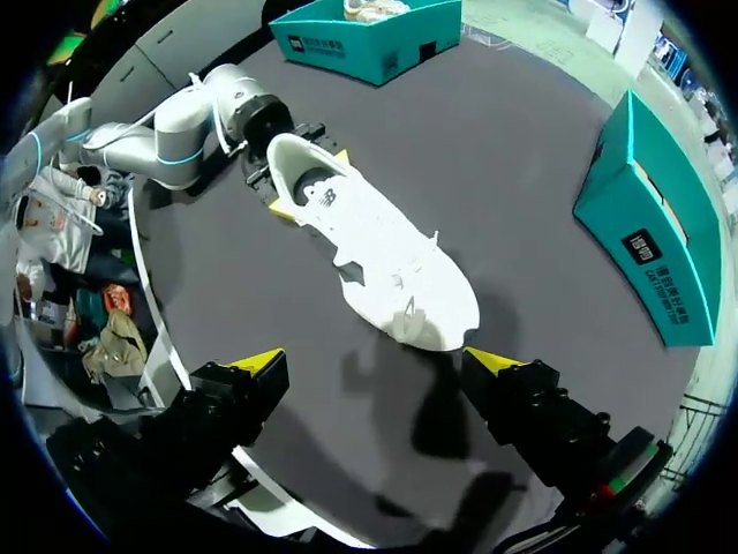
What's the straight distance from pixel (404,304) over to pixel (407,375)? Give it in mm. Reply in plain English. Between pixel (404,304) and pixel (407,375), the distance is 106 millimeters.
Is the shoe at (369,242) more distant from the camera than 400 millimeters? no
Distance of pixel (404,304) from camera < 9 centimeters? no
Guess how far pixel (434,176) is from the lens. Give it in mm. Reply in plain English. Looking through the camera, pixel (434,176) is about 310 millimeters away.
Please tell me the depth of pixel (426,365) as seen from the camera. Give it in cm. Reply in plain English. Looking through the camera, pixel (426,365) is about 26.0 centimeters away.
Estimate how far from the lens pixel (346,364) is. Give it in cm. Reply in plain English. Relative to the camera, pixel (346,364) sits at a depth of 27.5 centimeters.
